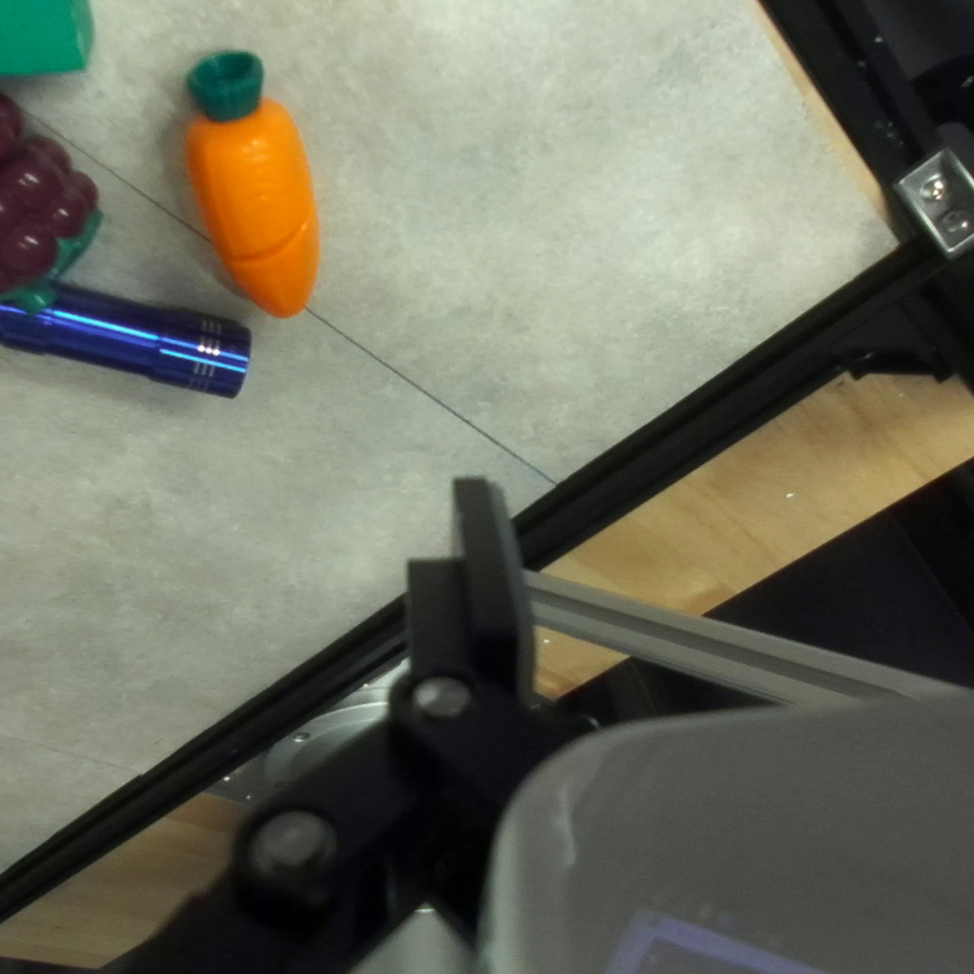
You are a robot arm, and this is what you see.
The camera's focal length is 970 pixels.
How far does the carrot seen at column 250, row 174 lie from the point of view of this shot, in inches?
Around 10.5 inches.
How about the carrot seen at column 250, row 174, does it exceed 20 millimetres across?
yes
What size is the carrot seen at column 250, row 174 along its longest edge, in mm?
It comes to about 79 millimetres.
